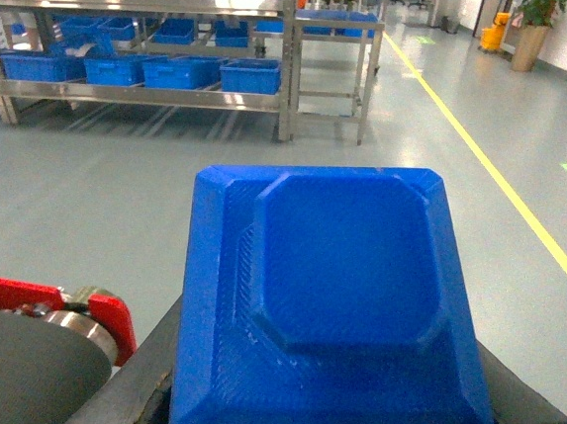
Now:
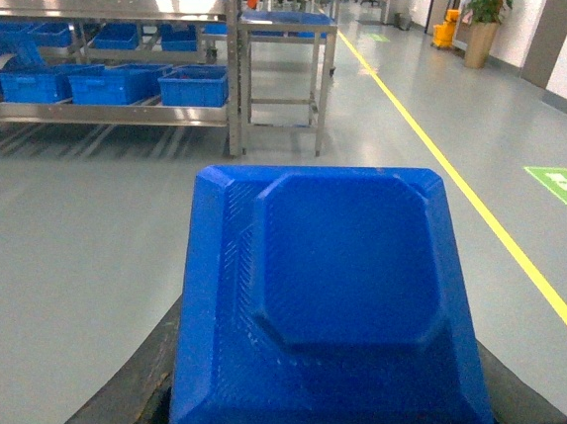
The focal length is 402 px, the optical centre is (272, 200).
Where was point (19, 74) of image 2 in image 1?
[100, 60]
